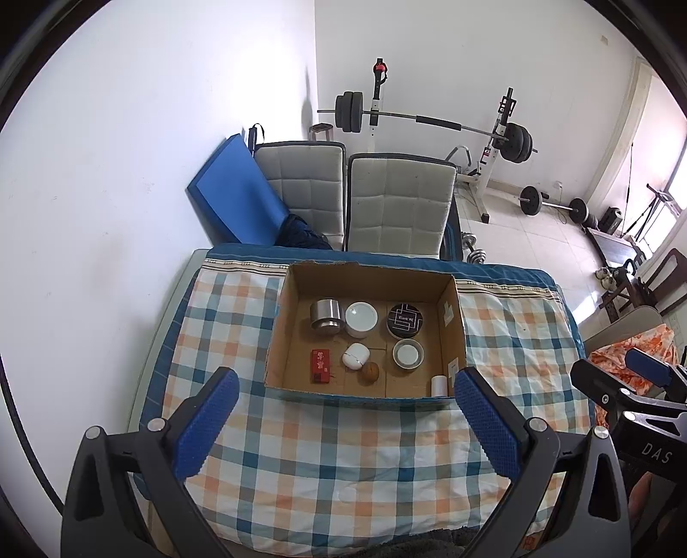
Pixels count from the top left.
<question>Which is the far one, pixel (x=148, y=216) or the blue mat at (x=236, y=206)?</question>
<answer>blue mat at (x=236, y=206)</answer>
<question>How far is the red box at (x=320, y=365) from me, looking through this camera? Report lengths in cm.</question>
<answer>49.7</answer>
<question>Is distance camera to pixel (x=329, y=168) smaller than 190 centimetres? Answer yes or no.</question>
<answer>yes</answer>
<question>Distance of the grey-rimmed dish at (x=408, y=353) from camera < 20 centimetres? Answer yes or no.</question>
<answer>no</answer>
